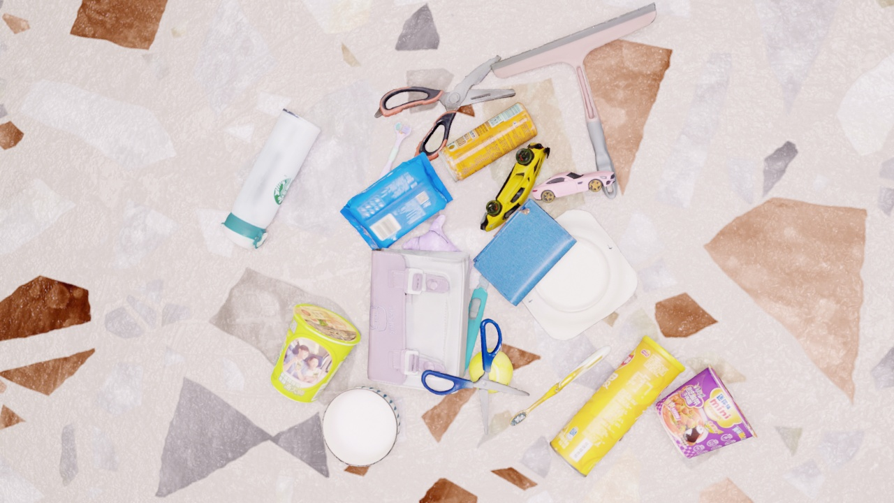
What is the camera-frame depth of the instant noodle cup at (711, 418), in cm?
88.5
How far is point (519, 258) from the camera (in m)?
0.920
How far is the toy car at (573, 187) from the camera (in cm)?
93.5
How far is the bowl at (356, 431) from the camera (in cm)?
97.8
